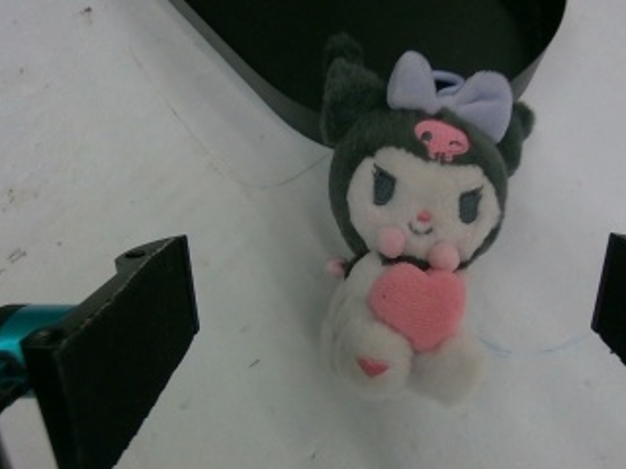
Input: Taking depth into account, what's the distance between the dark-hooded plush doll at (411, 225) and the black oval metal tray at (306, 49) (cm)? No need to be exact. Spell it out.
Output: Thirteen centimetres
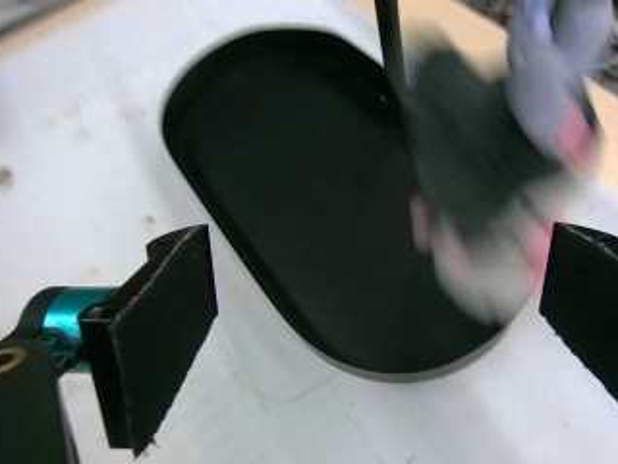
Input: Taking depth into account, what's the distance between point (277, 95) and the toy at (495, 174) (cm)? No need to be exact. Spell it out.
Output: Twenty-three centimetres
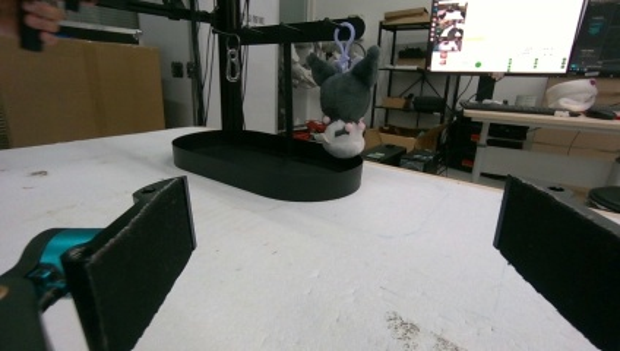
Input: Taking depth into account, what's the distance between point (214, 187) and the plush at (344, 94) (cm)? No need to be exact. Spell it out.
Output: Nineteen centimetres
